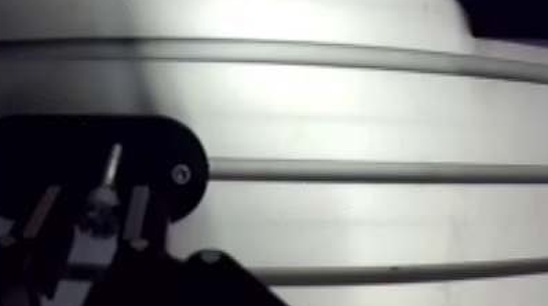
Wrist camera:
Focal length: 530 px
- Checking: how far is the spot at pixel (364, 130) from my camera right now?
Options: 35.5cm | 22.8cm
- 22.8cm
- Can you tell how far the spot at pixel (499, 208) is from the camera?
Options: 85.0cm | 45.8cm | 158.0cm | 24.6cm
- 24.6cm
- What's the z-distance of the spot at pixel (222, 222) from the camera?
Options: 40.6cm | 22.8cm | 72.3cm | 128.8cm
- 22.8cm
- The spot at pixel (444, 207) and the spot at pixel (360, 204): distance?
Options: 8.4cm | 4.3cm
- 4.3cm
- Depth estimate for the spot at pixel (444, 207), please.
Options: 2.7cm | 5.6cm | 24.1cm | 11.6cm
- 24.1cm
